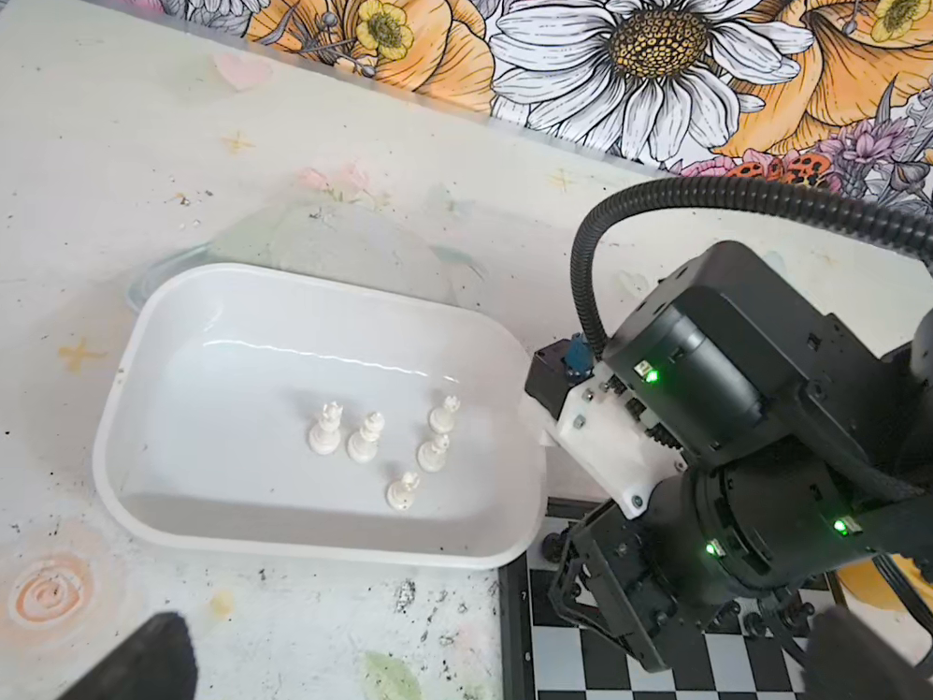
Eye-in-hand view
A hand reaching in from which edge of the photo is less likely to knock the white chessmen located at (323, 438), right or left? right
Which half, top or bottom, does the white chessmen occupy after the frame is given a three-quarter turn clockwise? bottom
